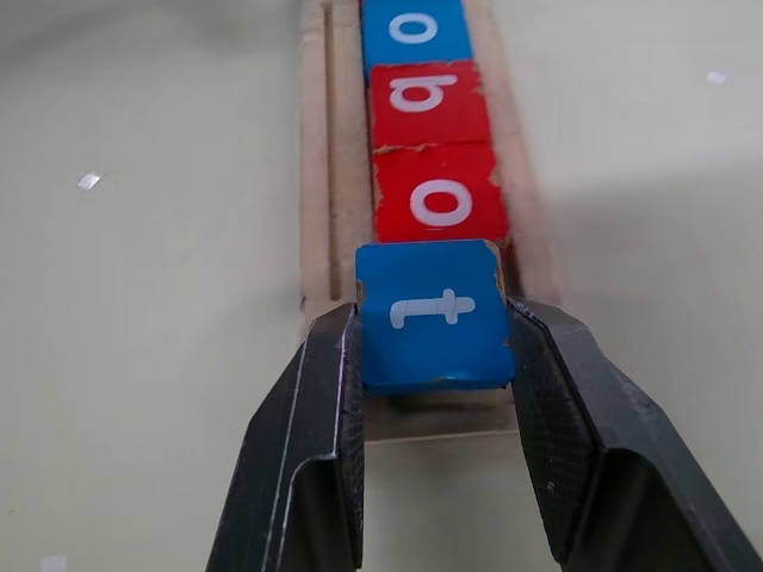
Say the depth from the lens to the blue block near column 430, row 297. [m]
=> 0.095 m
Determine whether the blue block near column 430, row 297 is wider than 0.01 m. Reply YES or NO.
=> YES
